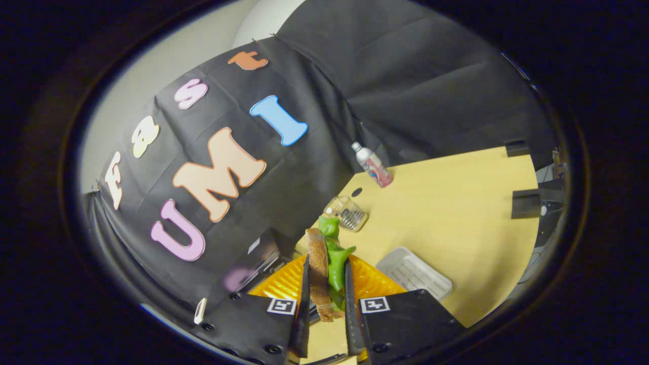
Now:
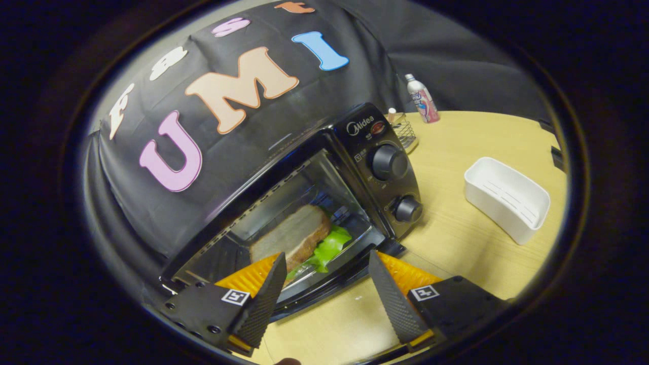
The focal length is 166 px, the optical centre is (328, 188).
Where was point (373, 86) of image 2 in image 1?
[335, 150]
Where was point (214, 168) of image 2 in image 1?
[215, 245]
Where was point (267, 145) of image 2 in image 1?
[253, 227]
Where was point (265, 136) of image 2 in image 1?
[250, 219]
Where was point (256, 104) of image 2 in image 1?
[235, 194]
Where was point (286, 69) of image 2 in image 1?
[252, 152]
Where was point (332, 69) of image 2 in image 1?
[293, 143]
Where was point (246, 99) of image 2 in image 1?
[225, 190]
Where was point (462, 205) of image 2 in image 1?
hidden
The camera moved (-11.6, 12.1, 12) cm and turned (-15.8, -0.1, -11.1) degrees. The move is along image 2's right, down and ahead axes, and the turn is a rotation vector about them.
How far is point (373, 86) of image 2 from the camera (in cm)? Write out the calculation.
Same point in image 1: (335, 150)
Lens distortion: too large to triangulate
Depth ≈ 64.4 cm
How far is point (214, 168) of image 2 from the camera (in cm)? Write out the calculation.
Same point in image 1: (215, 245)
Lens distortion: too large to triangulate
Depth ≈ 50.6 cm
